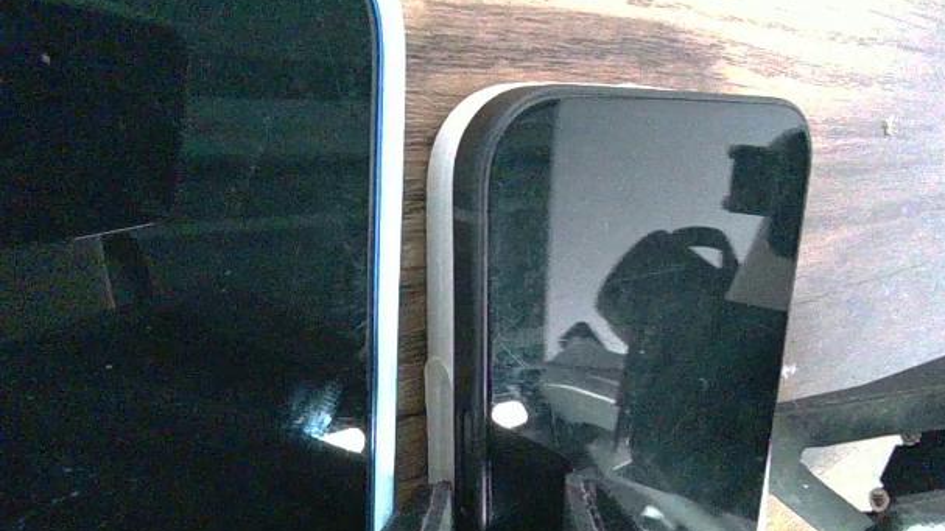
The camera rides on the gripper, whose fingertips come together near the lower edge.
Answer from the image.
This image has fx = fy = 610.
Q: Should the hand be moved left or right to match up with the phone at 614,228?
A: Right.
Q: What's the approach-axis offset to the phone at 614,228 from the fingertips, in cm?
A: 1.2cm.
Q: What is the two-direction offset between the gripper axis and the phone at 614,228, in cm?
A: Right 1.5cm, up 4.3cm.
